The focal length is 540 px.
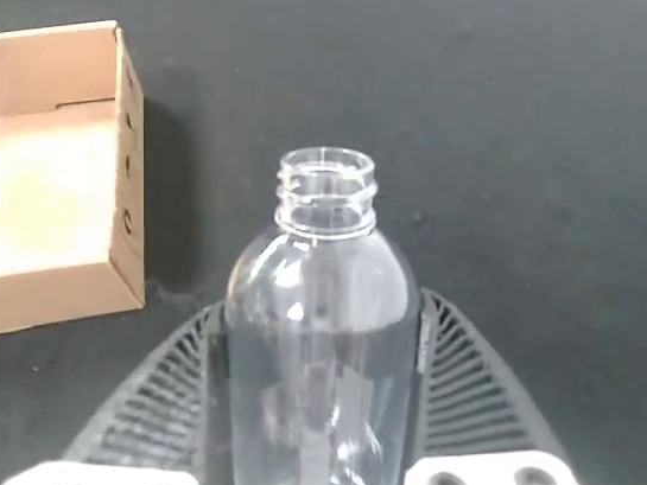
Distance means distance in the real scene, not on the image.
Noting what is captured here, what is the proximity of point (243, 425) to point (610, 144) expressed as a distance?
0.27 m

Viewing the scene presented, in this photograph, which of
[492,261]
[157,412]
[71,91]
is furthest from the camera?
[71,91]

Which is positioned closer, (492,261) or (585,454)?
(585,454)

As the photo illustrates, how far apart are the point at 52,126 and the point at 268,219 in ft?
0.46

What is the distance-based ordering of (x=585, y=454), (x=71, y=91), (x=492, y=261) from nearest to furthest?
(x=585, y=454) < (x=492, y=261) < (x=71, y=91)

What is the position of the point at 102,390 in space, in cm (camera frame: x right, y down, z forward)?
(-9.4, 6.3, 23.6)

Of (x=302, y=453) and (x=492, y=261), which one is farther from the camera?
(x=492, y=261)

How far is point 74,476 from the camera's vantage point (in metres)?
0.08

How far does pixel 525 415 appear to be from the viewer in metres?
0.09

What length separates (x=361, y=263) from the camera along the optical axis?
0.346 ft

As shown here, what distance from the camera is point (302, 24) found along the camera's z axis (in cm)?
34.5

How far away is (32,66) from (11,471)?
0.675 feet

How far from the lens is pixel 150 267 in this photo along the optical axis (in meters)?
0.26

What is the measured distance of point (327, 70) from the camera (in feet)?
1.06

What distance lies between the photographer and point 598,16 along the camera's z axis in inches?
13.39

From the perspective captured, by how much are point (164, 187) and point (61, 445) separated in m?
0.13

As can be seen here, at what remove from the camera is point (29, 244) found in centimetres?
27.1

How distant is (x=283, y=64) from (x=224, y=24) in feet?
0.18

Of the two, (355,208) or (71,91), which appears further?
(71,91)

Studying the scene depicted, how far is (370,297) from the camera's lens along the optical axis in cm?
10.4

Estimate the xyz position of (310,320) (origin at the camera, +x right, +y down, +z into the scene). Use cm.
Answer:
(-0.2, 1.5, 10.2)

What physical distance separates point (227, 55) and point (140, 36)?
0.196 feet

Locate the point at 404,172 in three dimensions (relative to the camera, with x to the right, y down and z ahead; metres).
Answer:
(0.043, -0.038, 0.286)
